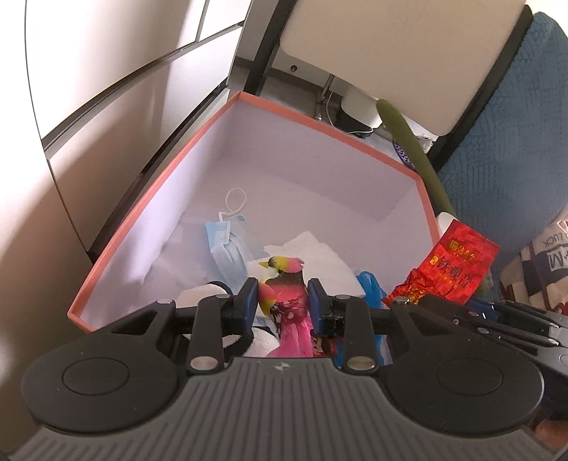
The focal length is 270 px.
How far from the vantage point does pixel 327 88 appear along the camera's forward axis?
58.24 inches

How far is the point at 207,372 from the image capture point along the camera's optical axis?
57mm

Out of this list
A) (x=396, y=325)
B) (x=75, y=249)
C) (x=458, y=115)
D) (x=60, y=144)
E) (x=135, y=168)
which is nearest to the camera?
(x=396, y=325)

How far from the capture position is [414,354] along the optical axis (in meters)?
0.060

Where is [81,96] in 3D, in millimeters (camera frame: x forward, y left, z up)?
(194, 209, 130)

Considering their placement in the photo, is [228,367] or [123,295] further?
[123,295]

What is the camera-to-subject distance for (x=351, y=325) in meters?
0.081

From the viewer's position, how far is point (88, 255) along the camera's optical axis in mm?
323

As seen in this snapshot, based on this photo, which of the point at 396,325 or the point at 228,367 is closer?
the point at 228,367

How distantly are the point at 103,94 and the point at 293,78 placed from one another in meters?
1.723

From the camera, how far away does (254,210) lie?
357 mm

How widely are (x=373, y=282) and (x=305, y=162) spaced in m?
0.197

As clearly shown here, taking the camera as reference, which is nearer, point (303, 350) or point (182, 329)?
point (182, 329)

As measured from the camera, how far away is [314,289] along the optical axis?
127mm

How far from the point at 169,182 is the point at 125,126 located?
0.195 meters

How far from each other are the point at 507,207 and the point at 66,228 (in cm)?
72.4

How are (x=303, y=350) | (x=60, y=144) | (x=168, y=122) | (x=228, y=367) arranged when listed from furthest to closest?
(x=168, y=122)
(x=60, y=144)
(x=303, y=350)
(x=228, y=367)

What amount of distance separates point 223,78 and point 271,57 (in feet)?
1.453

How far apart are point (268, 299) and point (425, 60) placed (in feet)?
1.225

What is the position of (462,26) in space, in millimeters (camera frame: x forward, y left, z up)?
(235, -251, 276)

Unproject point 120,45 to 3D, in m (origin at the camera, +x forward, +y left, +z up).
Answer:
(0.210, 0.185, 0.200)

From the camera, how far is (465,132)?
32.8cm

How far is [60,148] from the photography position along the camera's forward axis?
0.194 m
